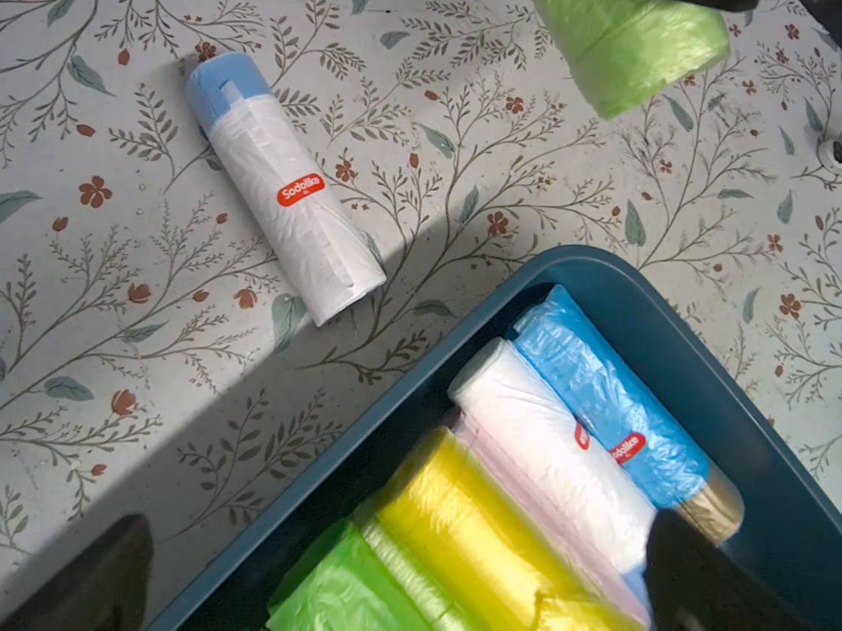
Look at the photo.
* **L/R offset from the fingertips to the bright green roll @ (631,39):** 93 mm right
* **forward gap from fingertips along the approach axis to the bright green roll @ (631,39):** 149 mm
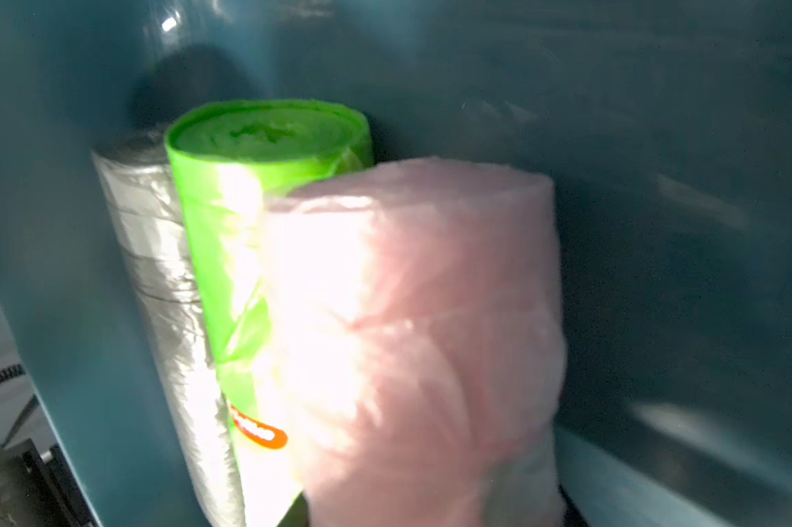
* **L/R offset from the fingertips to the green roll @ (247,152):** 41 mm left
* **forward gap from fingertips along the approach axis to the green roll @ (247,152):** 33 mm
